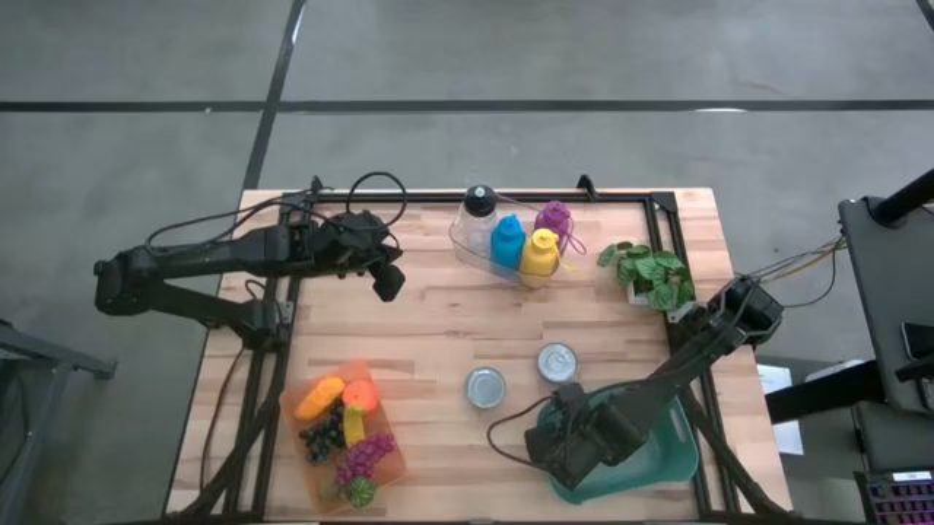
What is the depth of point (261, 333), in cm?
90.7
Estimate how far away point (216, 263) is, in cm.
67.5
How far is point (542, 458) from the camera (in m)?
0.776
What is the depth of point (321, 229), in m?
0.693
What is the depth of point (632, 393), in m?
0.652
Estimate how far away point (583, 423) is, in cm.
69.6
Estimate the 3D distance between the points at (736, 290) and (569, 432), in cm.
34.6
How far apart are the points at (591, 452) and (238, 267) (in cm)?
59.0
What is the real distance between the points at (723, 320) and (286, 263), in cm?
62.3
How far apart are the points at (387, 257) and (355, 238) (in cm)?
13.6
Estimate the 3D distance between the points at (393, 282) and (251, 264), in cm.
21.9
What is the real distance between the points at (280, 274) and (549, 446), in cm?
52.0
